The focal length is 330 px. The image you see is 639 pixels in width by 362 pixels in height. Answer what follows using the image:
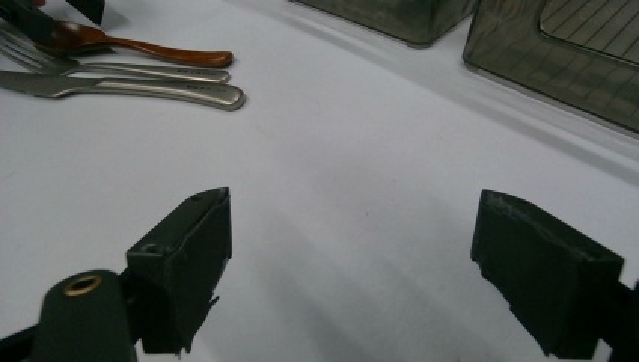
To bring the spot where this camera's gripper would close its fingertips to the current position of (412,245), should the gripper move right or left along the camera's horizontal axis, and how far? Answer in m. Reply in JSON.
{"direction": "right", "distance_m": 0.029}

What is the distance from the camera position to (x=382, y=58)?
21.9 centimetres

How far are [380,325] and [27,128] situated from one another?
24.7 centimetres

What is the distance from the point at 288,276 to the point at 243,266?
0.066ft

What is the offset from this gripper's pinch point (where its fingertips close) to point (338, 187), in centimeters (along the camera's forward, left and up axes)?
(4.4, 0.0, 0.3)

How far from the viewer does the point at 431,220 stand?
0.459ft

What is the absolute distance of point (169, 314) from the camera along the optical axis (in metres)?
0.06

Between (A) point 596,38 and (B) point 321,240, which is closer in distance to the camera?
(B) point 321,240

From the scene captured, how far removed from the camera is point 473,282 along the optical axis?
0.400ft

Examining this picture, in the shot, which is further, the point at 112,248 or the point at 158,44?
the point at 158,44

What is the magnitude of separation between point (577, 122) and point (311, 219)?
14.5 centimetres

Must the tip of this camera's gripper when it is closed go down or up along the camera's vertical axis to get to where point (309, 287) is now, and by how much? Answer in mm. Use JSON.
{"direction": "down", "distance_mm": 35}

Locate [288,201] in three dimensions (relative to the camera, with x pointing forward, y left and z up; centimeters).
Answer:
(15.4, 1.4, -1.0)

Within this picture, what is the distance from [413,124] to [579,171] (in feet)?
0.26

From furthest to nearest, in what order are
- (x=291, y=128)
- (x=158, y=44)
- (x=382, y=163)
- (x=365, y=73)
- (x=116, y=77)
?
(x=158, y=44) → (x=116, y=77) → (x=365, y=73) → (x=291, y=128) → (x=382, y=163)

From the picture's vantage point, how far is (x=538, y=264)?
0.234 feet

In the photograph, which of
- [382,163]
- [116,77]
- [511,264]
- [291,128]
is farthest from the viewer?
[116,77]

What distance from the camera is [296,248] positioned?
139mm

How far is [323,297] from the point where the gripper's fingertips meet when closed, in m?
0.04

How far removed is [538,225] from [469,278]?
0.06m

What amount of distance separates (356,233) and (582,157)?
4.46 inches

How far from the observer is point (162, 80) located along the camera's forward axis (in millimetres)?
223

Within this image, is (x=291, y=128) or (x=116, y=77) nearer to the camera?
(x=291, y=128)

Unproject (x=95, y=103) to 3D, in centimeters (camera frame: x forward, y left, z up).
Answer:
(22.2, 15.3, 5.3)

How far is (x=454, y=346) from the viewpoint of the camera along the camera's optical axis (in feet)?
0.36

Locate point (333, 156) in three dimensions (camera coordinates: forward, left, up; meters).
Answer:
(0.169, -0.008, 0.013)

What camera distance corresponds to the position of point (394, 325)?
0.12 meters
